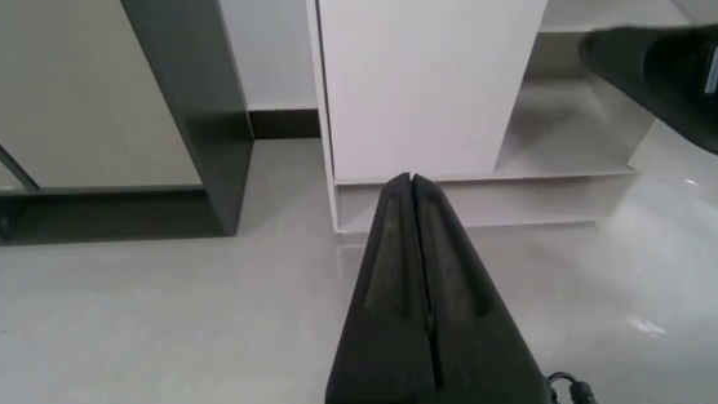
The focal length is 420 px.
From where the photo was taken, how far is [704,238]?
0.718 metres

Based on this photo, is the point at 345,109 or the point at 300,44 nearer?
the point at 345,109

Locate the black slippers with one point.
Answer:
(688, 74)

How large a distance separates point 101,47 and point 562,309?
28.19 inches

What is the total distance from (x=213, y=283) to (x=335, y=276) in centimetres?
19.6

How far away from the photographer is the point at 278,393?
57.3cm

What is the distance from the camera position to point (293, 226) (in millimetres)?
756

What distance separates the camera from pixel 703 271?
678mm

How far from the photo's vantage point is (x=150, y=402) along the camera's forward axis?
1.873 ft

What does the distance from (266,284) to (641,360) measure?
0.581 meters

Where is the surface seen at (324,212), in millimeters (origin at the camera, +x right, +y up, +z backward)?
(-61, -19, -777)

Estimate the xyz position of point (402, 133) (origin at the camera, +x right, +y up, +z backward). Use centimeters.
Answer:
(6.0, 9.4, -57.5)

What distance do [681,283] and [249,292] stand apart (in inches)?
28.00

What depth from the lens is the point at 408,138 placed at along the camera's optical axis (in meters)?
0.581

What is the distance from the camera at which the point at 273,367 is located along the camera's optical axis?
596mm

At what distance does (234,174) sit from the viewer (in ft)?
2.494

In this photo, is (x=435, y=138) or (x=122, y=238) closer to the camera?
(x=435, y=138)

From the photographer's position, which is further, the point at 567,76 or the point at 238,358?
the point at 567,76
